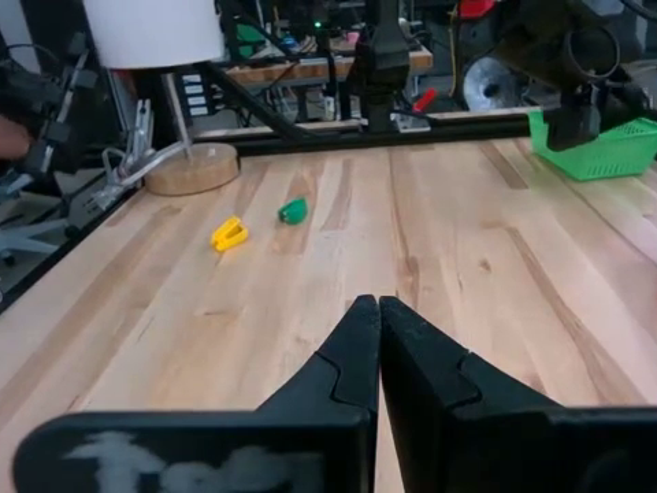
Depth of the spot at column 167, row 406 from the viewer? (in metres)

About 0.299 m

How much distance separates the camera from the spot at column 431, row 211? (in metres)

About 0.510 m

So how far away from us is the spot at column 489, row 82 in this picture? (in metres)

About 2.973 m

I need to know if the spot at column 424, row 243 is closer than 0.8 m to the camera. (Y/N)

Y

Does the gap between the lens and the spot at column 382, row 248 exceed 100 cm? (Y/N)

N

